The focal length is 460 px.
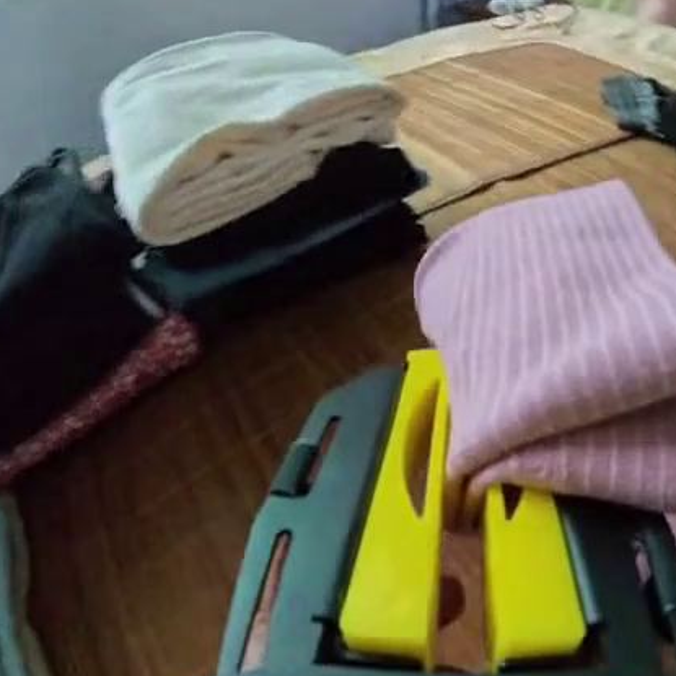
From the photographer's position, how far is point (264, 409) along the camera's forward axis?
0.609m

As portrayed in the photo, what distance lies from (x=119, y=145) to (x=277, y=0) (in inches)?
83.23

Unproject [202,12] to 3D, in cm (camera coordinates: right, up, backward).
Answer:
(-75.9, 158.8, -196.7)

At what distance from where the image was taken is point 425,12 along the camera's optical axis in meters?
2.396

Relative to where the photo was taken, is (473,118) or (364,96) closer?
(364,96)

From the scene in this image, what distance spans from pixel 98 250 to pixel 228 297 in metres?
0.183

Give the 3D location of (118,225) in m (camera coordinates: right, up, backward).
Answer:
(-0.273, 0.136, -0.536)

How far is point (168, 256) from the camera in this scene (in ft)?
1.846

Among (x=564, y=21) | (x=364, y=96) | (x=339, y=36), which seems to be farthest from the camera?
(x=339, y=36)

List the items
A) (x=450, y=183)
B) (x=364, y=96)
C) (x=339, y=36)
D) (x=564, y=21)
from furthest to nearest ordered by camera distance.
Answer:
1. (x=339, y=36)
2. (x=564, y=21)
3. (x=450, y=183)
4. (x=364, y=96)

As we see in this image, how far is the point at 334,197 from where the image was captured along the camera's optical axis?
607 mm

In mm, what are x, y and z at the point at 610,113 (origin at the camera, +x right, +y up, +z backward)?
(667, 604, -968)

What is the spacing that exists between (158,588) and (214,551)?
85 millimetres

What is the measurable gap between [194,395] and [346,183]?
0.359 meters

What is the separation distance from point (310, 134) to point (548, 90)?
0.960 meters

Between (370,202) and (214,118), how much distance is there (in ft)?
0.784

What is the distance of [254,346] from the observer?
68.8cm

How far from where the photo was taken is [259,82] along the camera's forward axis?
0.558 m

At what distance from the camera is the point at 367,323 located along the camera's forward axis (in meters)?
0.665

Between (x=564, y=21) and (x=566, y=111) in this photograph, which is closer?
(x=566, y=111)

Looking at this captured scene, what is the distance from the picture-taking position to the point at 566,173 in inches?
32.19

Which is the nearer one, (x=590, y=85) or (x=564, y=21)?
(x=590, y=85)

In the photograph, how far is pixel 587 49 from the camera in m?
1.337
